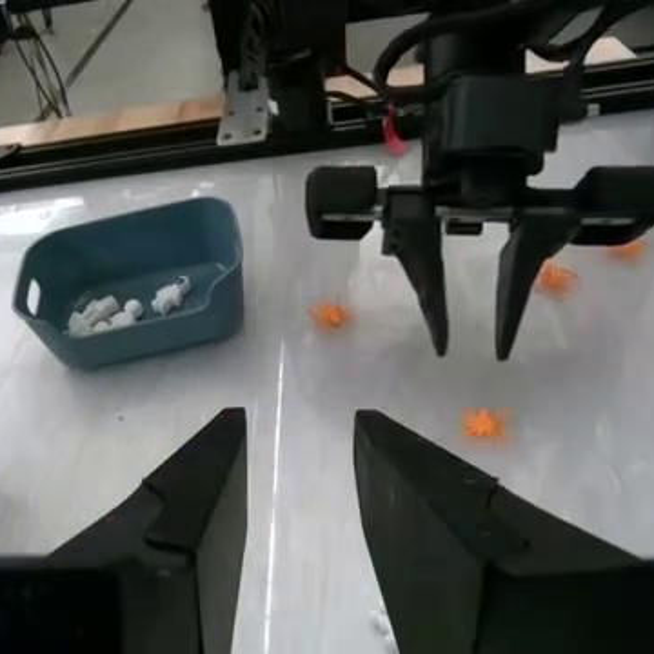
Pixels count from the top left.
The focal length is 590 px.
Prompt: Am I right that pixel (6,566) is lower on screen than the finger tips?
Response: Yes.

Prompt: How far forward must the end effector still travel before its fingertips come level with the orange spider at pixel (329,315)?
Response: That'd be 11.5 in.

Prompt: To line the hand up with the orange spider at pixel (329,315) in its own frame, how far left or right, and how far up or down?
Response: It's 1.8 in to the right and 2.9 in down.

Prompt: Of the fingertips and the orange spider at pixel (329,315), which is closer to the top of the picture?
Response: The orange spider at pixel (329,315) is closer to the top edge than the fingertips.

